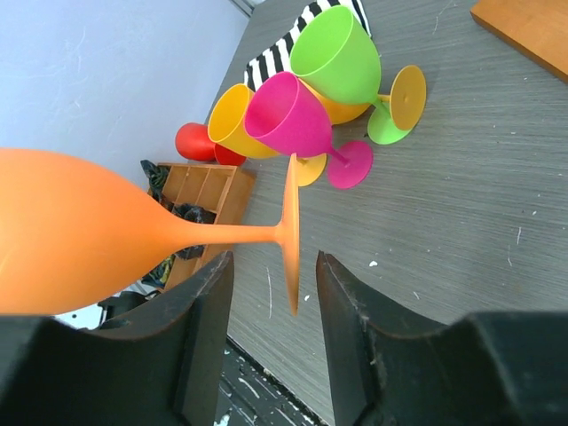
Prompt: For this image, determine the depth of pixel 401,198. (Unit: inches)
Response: 17

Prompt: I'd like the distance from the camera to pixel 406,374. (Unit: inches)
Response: 2

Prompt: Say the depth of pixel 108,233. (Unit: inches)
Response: 6

